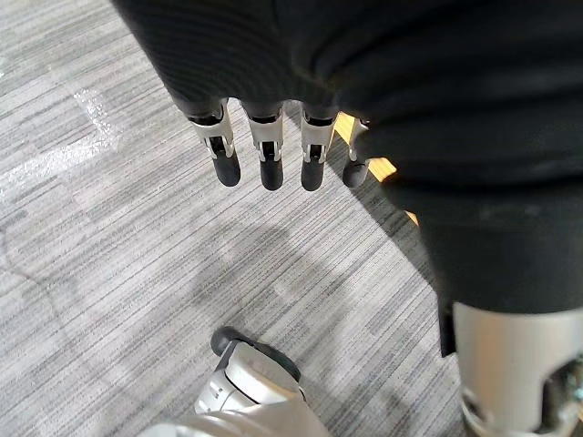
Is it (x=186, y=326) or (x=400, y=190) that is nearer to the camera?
(x=400, y=190)

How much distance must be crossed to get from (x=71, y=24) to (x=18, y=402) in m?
0.79

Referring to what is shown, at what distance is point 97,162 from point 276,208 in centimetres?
37.4

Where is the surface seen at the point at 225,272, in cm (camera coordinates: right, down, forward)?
(-14.8, 9.0, 55.0)

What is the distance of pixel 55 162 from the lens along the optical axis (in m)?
0.55

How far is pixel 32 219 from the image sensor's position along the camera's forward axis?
0.52 m

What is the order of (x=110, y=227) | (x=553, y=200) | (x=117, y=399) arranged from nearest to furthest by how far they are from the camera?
(x=553, y=200) < (x=117, y=399) < (x=110, y=227)

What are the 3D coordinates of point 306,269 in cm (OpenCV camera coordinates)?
(1.4, 8.9, 57.9)

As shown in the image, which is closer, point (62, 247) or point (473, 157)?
point (473, 157)

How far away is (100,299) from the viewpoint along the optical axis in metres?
0.50

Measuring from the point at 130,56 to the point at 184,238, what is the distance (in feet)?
1.49

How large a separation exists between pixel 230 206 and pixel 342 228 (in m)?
0.25

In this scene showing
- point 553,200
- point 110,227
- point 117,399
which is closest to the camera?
point 553,200

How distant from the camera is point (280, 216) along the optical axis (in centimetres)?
59.8

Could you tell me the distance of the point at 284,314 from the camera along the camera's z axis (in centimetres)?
55.0

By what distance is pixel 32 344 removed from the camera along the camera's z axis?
0.47 metres

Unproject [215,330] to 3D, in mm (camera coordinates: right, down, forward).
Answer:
(-159, 195, 521)

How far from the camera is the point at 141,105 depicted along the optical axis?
2.005 ft

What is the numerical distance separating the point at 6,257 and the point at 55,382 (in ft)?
0.79

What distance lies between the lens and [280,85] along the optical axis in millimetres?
79

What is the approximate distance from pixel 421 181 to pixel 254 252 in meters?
0.53

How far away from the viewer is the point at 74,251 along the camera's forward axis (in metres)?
0.52
